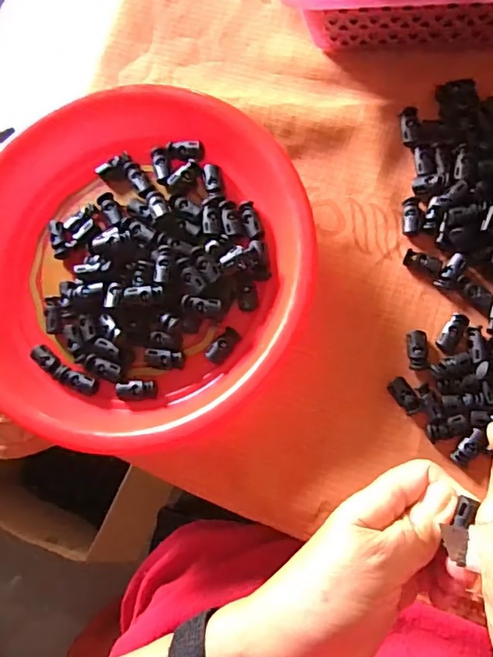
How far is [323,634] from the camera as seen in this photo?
0.222 metres

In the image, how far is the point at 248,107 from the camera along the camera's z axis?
42.4 cm

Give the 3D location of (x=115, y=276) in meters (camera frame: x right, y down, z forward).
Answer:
(-0.089, -0.033, 0.380)

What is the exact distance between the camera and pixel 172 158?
1.341ft

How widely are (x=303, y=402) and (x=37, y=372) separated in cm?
19.3

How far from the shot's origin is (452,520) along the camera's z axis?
24.2 centimetres

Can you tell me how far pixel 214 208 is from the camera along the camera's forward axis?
391 millimetres

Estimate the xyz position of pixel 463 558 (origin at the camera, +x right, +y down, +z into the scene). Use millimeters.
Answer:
(104, 110, 234)

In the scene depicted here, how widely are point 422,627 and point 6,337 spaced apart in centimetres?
35.2

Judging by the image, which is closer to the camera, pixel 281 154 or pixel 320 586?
pixel 320 586

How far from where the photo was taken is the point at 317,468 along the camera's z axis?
1.167 feet

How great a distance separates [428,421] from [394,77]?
26.8 cm

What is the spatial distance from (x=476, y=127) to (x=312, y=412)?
0.786 ft

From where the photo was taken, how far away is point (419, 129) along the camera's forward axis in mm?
399

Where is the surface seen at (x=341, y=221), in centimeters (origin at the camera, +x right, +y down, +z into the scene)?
(7.4, -7.8, 40.0)

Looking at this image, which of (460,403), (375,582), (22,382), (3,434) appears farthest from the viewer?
(3,434)

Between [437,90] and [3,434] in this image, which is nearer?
[437,90]

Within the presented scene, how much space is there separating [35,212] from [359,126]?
254 mm

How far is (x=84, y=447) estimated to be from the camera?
34.8cm

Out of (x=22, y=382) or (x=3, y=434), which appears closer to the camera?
(x=22, y=382)

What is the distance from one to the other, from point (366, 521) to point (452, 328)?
0.173 meters

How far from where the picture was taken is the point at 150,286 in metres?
0.370

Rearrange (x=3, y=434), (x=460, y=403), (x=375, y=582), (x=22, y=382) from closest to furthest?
(x=375, y=582) < (x=460, y=403) < (x=22, y=382) < (x=3, y=434)
